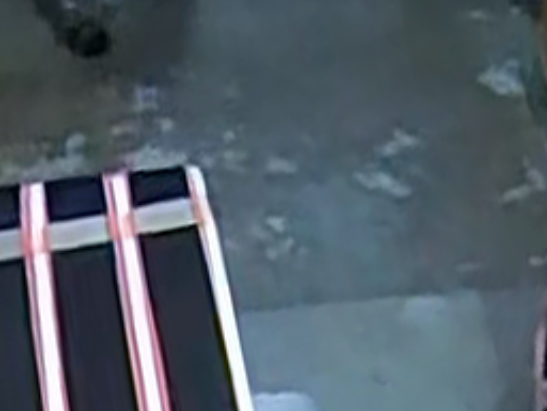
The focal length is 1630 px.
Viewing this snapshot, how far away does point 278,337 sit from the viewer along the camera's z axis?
1625 mm

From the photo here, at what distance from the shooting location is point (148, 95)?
6.752 ft

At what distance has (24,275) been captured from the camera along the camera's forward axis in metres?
0.682

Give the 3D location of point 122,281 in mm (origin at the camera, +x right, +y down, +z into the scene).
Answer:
(-61, 31, 674)

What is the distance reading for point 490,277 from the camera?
1825 millimetres

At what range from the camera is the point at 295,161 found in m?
2.006

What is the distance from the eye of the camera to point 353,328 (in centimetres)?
164.3

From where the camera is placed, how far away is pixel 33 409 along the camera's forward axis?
27.95 inches

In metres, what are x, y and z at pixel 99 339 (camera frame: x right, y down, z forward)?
(-0.072, 0.056, 0.695)

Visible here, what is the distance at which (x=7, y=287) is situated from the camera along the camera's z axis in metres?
0.684

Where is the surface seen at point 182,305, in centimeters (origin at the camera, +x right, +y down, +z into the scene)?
(-3.7, 4.1, 68.1)

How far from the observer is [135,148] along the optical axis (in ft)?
6.945
